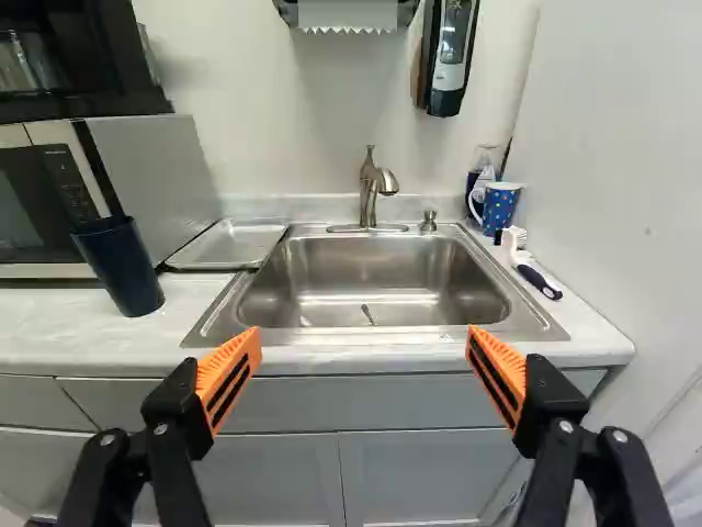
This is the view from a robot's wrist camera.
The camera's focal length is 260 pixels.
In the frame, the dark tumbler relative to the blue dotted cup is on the left.
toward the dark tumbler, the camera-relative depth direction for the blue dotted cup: closer
